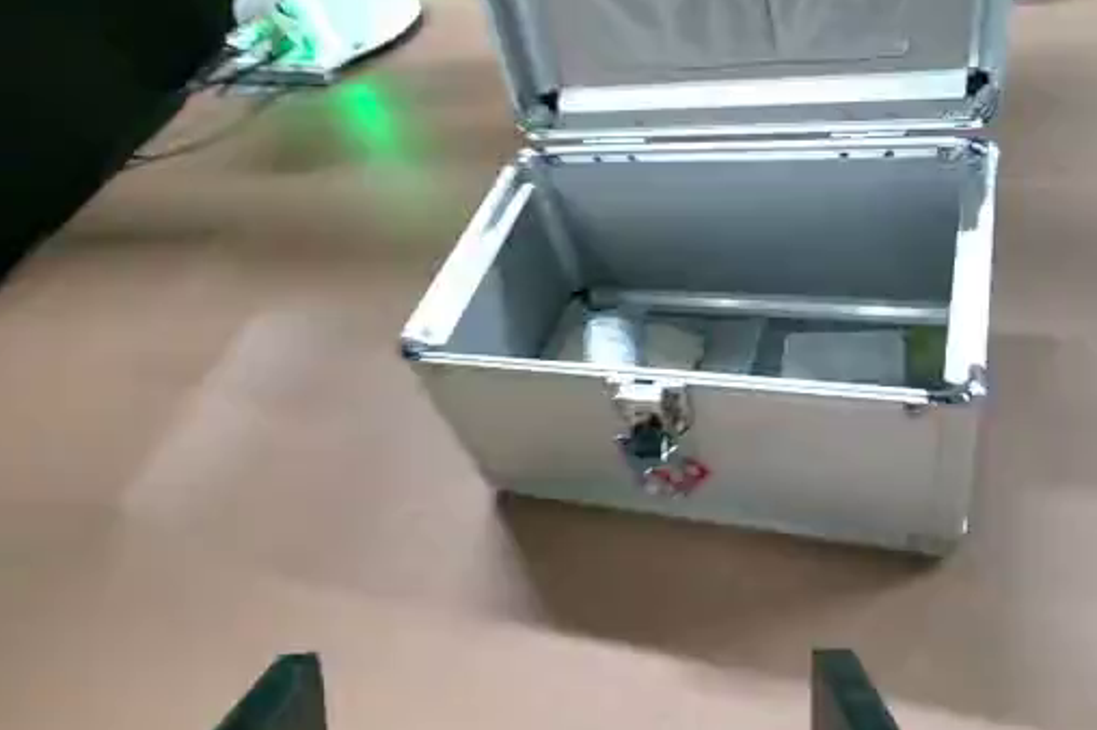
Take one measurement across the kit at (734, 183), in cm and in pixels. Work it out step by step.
True size ≈ 25.6 cm
Endpoints: (503, 169), (993, 200)
Size in the image = √((993 - 503)² + (200 - 169)²) = 491 px
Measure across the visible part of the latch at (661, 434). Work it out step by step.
True size ≈ 3.2 cm
Endpoints: (620, 446), (690, 427)
Size in the image = √((690 - 620)² + (446 - 427)²) = 73 px
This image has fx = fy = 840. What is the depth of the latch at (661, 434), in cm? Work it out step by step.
Depth = focal length · true size / size in the image = 840 · 3.2 / 73 = 36.8 cm
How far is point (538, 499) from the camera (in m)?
0.462
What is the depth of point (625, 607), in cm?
40.7
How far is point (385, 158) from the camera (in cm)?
75.6
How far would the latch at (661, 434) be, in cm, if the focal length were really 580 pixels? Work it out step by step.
Depth = focal length · true size / size in the image = 580 · 3.2 / 73 = 25.4 cm
